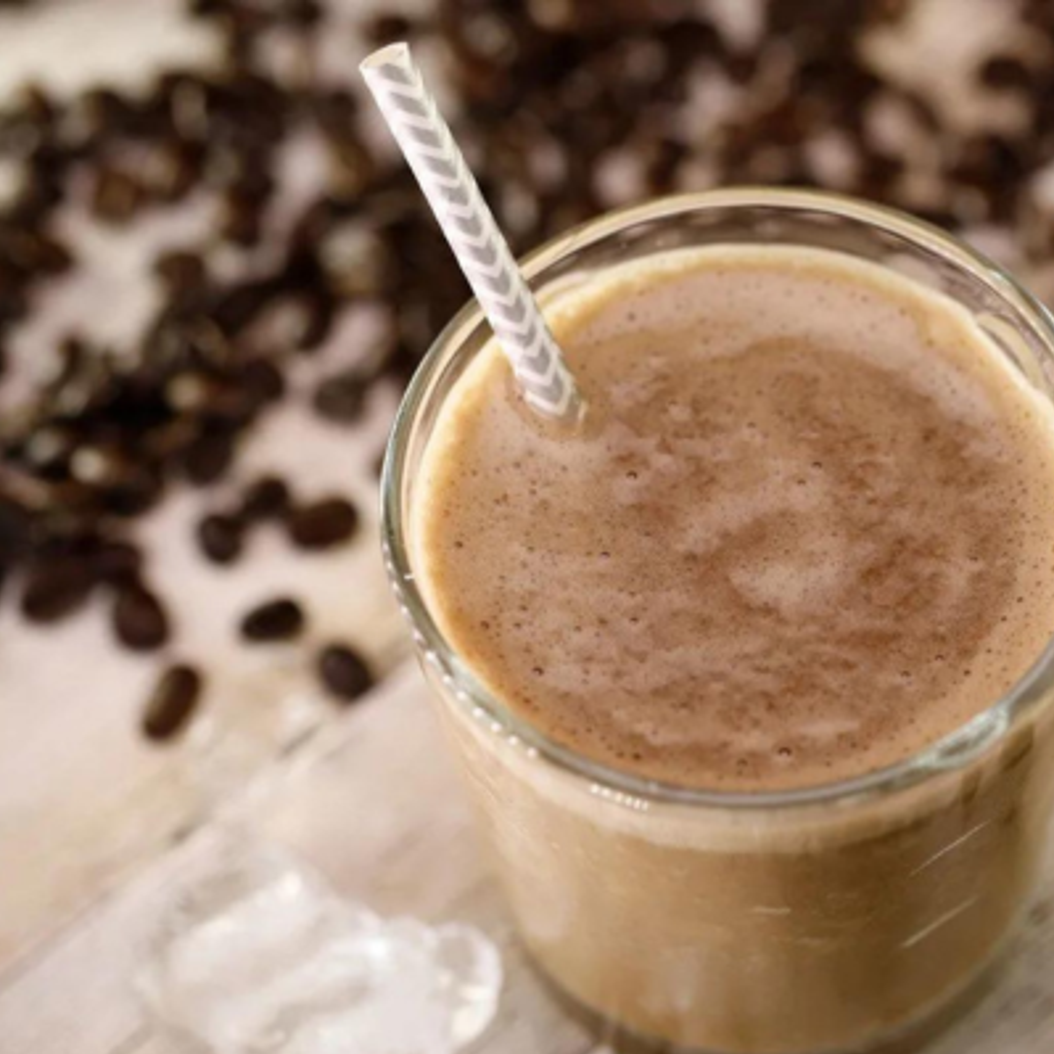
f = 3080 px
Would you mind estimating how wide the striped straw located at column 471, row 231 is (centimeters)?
Approx. 0.5 cm.

